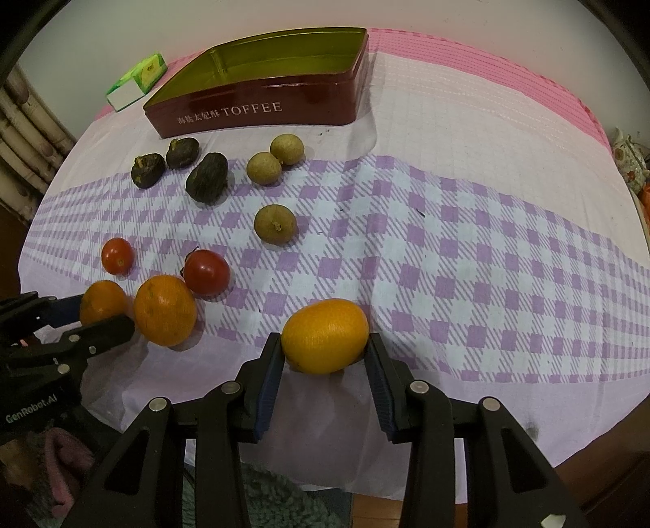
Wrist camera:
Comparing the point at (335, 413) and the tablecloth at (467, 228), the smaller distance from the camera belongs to the point at (335, 413).
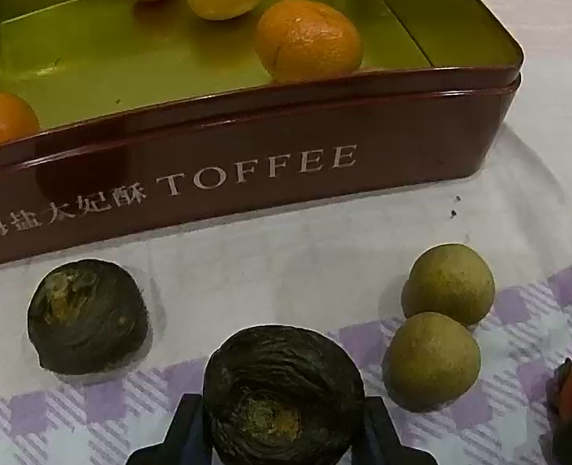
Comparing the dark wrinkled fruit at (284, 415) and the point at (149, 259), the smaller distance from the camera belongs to the dark wrinkled fruit at (284, 415).
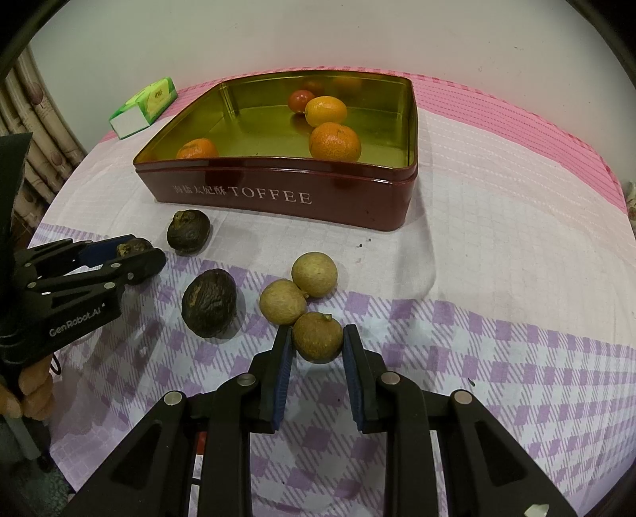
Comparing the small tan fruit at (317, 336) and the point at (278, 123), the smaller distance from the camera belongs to the small tan fruit at (317, 336).
